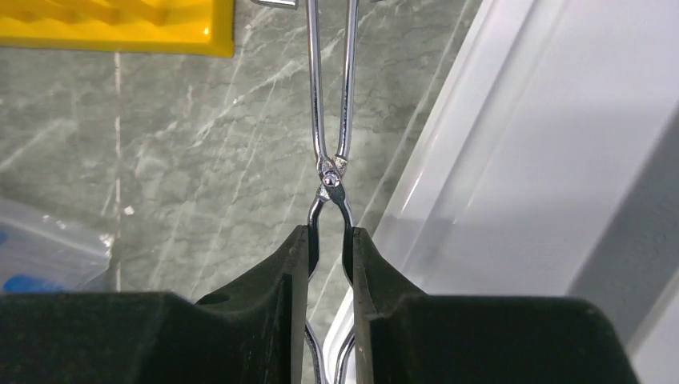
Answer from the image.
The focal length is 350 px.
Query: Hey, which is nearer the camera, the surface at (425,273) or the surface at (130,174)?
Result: the surface at (425,273)
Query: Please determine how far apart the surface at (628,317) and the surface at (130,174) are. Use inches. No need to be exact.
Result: 11 in
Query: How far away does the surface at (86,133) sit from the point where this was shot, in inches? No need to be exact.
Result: 9 in
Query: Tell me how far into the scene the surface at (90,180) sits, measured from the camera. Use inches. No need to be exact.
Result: 9 in
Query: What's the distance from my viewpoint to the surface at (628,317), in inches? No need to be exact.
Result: 6 in
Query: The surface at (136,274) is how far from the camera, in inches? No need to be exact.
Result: 9 in
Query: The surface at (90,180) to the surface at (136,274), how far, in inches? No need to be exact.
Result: 3 in
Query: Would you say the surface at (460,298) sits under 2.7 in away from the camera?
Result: yes
